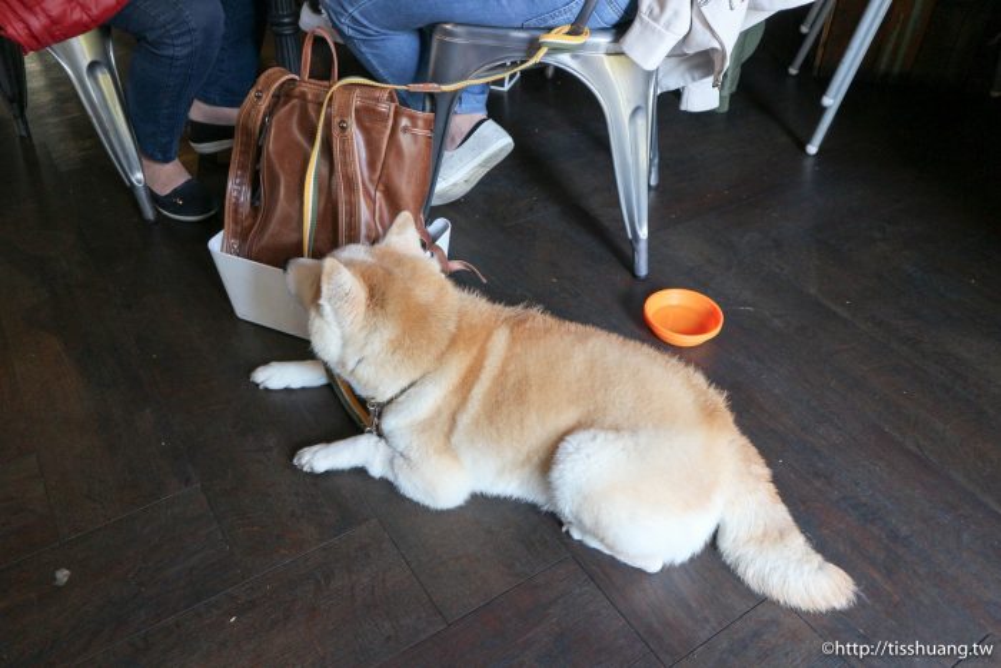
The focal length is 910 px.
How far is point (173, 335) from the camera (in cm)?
143.6
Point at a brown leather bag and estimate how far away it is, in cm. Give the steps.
Location: (343, 168)
Endpoints: (226, 213), (429, 113)
Span in the image = √((429 - 226)² + (213 - 113)²) = 226 px
True span ≈ 32.5 cm
Distance = focal length · true span / span in the image = 910 · 32.5 / 226 = 130.9 cm
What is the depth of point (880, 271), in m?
1.642
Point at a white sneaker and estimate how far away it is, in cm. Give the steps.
Location: (471, 160)
Endpoints: (431, 202), (502, 128)
Span in the image = √((502 - 431)² + (202 - 128)²) = 103 px
True span ≈ 19.4 cm
Distance = focal length · true span / span in the image = 910 · 19.4 / 103 = 171.4 cm
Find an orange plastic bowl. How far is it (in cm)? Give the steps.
Location: (682, 316)
Endpoints: (644, 308), (722, 325)
Span in the image = √((722 - 644)² + (325 - 308)²) = 80 px
True span ≈ 13.4 cm
Distance = focal length · true span / span in the image = 910 · 13.4 / 80 = 152.4 cm
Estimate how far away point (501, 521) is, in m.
1.212
